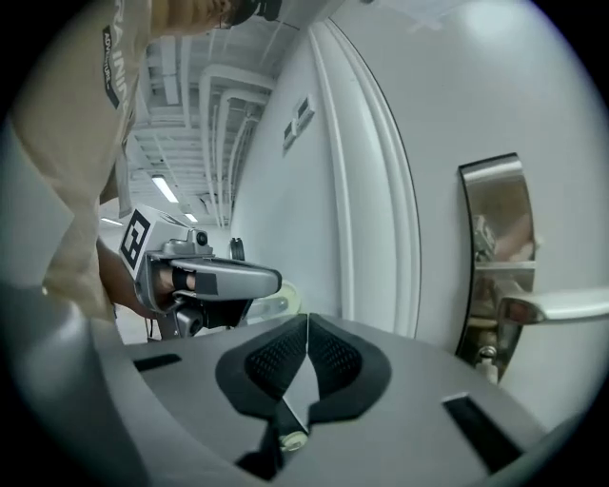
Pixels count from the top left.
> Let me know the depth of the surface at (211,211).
About 365.2 centimeters from the camera.
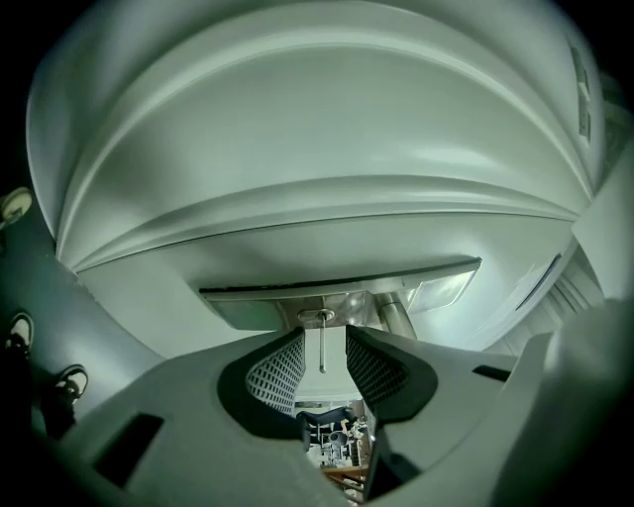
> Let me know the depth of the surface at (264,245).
About 11.5 centimeters from the camera.
